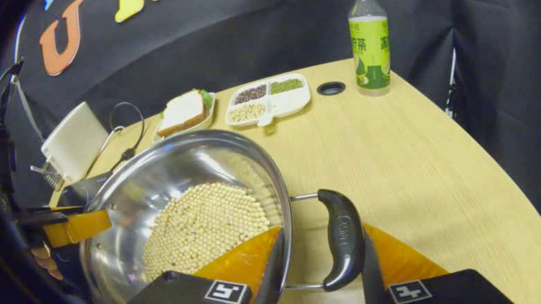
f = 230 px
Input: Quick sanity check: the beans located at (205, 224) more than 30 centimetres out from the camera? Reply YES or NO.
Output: NO.
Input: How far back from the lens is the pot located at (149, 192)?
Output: 25.6 centimetres.
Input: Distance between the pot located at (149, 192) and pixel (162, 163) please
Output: 5.0 centimetres.
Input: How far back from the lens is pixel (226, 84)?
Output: 67.6 centimetres.
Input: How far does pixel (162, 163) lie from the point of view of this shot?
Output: 25.3 centimetres.
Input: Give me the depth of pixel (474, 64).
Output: 42.5 centimetres.
